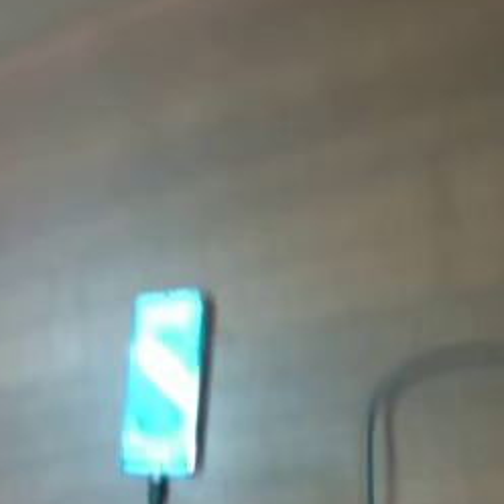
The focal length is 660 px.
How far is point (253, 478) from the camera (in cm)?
49.7
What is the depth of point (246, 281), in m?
0.539
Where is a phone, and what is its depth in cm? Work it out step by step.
Position in the image: (161, 444)
Endpoints: (159, 477), (172, 290)
Span in the image = sqrt((172 - 159)^2 + (477 - 290)^2) = 187 px
True span ≈ 15.3 cm
Distance = focal length * true span / span in the image = 660 * 15.3 / 187 = 54.0 cm
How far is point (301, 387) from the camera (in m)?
0.499
